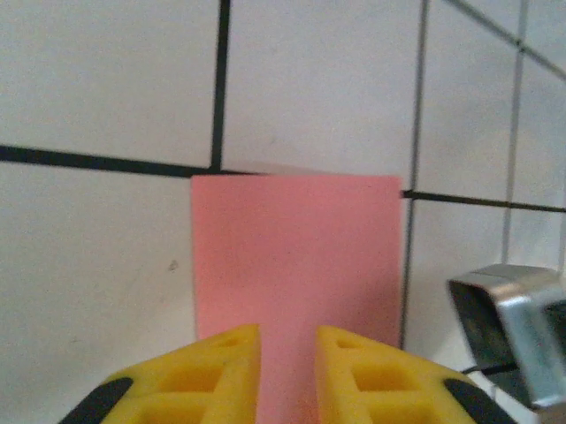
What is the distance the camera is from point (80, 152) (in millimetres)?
88

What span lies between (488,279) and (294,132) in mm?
90

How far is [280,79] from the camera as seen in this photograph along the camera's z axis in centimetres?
12.0

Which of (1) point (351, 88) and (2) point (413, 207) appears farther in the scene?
(2) point (413, 207)

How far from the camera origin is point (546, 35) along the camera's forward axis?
239mm

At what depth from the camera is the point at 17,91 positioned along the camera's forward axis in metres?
0.080

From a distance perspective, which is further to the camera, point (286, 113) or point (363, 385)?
point (286, 113)

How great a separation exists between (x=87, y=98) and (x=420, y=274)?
15.7 centimetres

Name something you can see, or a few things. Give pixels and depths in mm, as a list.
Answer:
- table [106, 88]: 91 mm
- silvery metal block [512, 329]: 114 mm

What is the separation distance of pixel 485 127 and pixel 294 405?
0.589 feet

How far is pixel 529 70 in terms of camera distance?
22.8 cm

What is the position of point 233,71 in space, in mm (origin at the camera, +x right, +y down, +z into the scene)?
(-15, -45, 111)

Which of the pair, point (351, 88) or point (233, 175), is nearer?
point (233, 175)

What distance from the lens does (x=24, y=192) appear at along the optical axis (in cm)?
8.2

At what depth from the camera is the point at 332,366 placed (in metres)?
0.069

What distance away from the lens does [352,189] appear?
0.468 feet

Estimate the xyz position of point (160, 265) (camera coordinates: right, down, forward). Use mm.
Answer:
(-35, 15, 101)

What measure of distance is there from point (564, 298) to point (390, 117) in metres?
0.092
